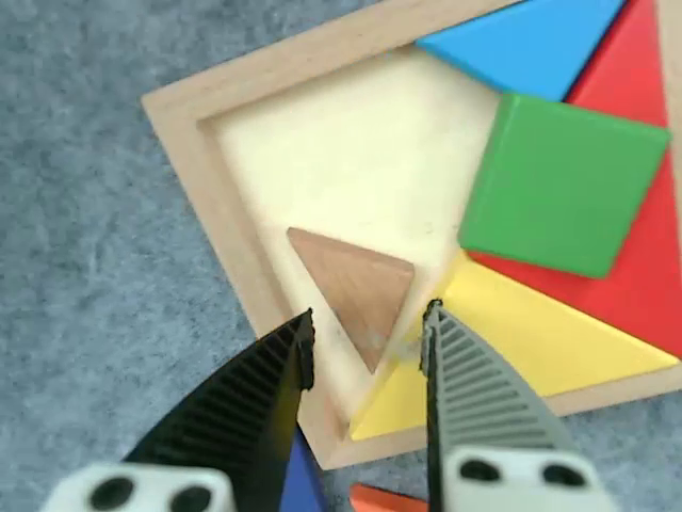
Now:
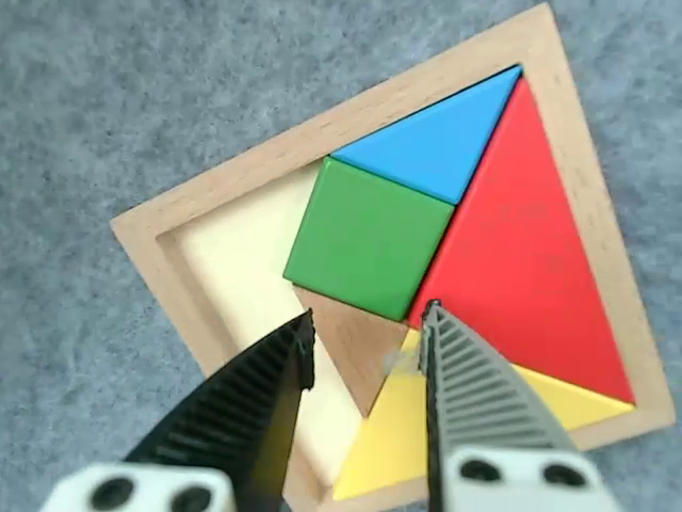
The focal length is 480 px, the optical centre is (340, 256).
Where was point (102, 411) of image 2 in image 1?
[124, 321]
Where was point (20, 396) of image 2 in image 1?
[25, 297]
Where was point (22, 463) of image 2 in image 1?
[22, 376]
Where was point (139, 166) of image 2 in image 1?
[201, 29]
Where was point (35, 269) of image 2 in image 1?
[58, 145]
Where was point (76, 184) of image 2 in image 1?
[120, 42]
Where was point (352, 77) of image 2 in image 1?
out of view
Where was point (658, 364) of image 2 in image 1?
out of view
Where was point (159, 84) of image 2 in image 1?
out of view
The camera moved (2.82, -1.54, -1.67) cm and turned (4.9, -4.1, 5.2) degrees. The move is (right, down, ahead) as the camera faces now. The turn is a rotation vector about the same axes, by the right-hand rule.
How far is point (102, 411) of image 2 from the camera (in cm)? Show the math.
Same point in image 1: (124, 321)
Lens distortion: small
Corrected for the turn = (124, 321) rotated by (-4.9, 4.1, -5.2) degrees = (169, 379)
Parallax in x = 169 − 102 = 67 px
Pixels from centre = 169 − 340 = -171 px
Depth = (focal length × move right − pixels from centre × move ahead) / parallax = (480 × 2.82 − (-171) × (-1.67)) / 67 = (1353.6 − 285.57) / 67 = 1068.03 / 67 = 15.9 cm
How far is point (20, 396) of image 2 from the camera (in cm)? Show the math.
Same point in image 1: (25, 297)
Lens distortion: small
Corrected for the turn = (25, 297) rotated by (-4.9, 4.1, -5.2) degrees = (75, 362)
Parallax in x = 75 − 20 = 55 px
Pixels from centre = 75 − 340 = -265 px
Depth = (focal length × move right − pixels from centre × move ahead) / parallax = (480 × 2.82 − (-265) × (-1.67)) / 55 = (1353.6 − 442.55) / 55 = 911.05 / 55 = 16.6 cm
